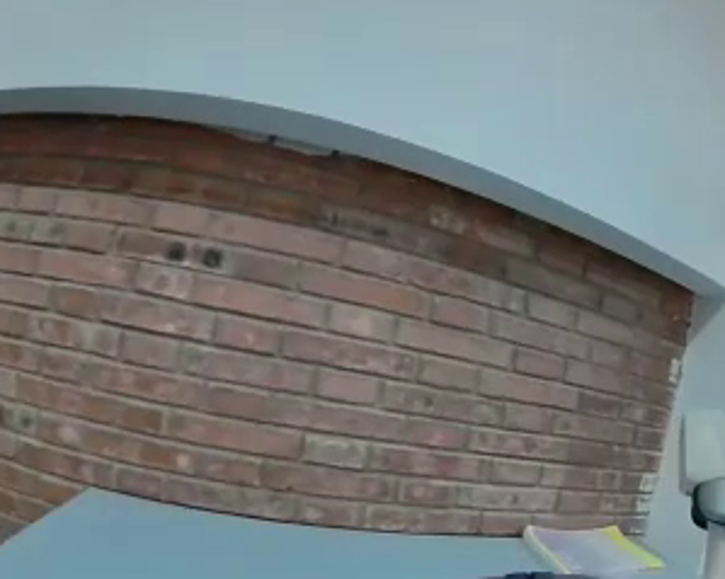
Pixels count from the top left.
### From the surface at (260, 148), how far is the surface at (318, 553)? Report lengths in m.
0.716 metres

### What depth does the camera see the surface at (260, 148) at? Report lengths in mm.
746 millimetres

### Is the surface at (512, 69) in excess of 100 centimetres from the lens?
No

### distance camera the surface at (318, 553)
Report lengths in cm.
52.7 centimetres

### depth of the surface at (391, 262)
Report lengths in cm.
70.9 centimetres

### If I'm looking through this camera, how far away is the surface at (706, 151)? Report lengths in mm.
621 millimetres

